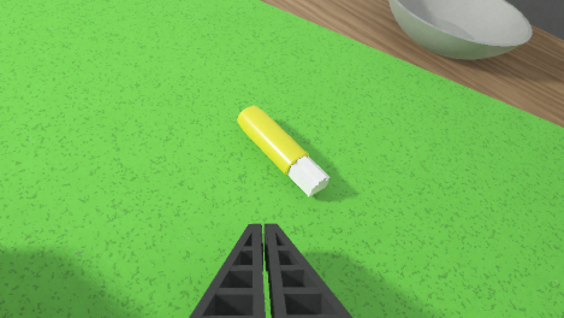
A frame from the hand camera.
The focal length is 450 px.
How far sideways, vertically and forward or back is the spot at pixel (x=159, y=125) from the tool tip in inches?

left: 2.0 inches, then up: 1.1 inches, then forward: 2.4 inches

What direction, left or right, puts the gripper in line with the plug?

right

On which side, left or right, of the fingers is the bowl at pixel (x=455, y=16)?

right

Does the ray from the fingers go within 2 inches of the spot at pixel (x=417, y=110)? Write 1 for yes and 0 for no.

0

